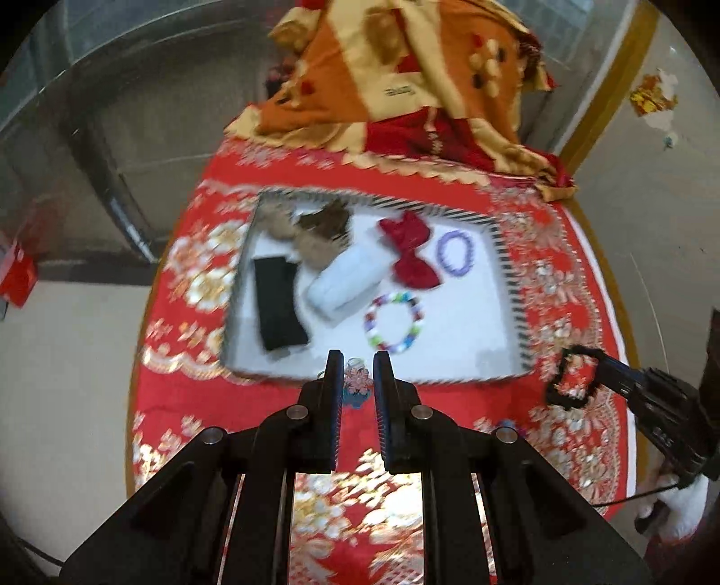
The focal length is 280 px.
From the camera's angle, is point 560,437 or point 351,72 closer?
point 560,437

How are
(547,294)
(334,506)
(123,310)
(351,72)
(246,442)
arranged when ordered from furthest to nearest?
1. (123,310)
2. (351,72)
3. (547,294)
4. (334,506)
5. (246,442)

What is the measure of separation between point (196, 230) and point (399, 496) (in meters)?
0.40

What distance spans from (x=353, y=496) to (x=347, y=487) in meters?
0.01

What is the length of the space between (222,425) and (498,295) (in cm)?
36.4

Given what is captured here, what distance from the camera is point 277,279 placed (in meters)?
0.27

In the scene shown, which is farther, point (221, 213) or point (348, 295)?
point (221, 213)

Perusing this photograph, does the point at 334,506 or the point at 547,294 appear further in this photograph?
the point at 547,294

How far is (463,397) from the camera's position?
0.903 feet

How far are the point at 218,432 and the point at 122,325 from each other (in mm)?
1461

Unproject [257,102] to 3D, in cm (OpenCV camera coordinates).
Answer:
(-27.1, -52.3, 58.8)

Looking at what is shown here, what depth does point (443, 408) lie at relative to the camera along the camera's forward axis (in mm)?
267

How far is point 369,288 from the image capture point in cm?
31.7

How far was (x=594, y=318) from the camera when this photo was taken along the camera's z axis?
0.36 meters

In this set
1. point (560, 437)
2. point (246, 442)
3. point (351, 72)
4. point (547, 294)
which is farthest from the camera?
point (351, 72)

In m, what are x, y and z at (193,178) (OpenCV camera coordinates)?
(-0.577, -0.409, 0.799)

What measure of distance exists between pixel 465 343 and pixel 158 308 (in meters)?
0.36

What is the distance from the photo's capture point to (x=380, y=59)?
38.9 cm

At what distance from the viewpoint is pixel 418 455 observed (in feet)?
0.20

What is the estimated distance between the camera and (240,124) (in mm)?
431

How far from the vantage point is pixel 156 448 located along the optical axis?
0.649 ft

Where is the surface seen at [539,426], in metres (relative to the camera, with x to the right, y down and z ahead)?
(0.232, 0.167, 0.265)

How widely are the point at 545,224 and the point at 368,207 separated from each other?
14.42 inches
